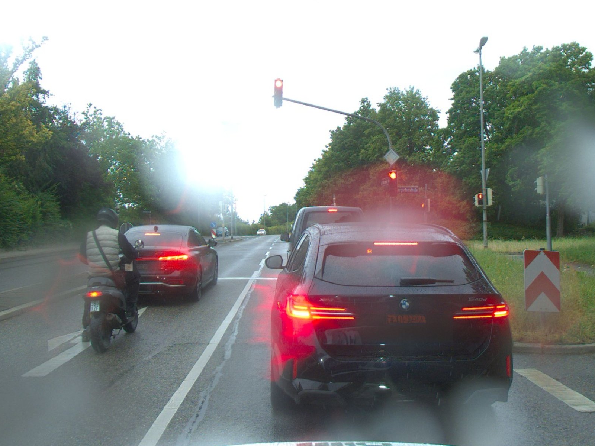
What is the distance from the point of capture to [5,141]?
2924 cm

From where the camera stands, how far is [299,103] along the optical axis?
19599 mm

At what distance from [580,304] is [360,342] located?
5.33 metres

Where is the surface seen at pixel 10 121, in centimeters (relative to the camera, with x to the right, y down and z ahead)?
(-1345, -453, 2846)

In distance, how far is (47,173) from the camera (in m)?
36.5

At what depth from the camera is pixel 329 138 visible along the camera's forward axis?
73486 millimetres

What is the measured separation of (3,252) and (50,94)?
12.0 metres

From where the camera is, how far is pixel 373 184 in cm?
5986

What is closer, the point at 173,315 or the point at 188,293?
the point at 173,315

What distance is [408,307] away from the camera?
13.7ft

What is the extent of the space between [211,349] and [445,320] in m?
4.07

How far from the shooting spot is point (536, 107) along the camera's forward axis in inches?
1633

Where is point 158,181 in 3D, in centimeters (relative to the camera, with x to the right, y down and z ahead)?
(-1854, -523, 8044)

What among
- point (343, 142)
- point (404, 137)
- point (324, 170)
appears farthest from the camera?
point (324, 170)

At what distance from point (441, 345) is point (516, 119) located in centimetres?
4342

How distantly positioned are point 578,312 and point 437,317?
462 centimetres

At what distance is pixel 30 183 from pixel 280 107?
2390 centimetres

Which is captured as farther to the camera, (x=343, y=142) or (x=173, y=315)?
(x=343, y=142)

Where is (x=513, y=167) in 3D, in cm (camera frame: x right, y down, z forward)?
(1807, -447, 4981)

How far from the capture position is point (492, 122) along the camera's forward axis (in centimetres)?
4658

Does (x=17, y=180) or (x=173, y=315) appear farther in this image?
(x=17, y=180)

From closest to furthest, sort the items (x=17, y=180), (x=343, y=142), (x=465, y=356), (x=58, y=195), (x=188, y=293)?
(x=465, y=356)
(x=188, y=293)
(x=17, y=180)
(x=58, y=195)
(x=343, y=142)

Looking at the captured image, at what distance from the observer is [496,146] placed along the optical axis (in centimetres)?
4466
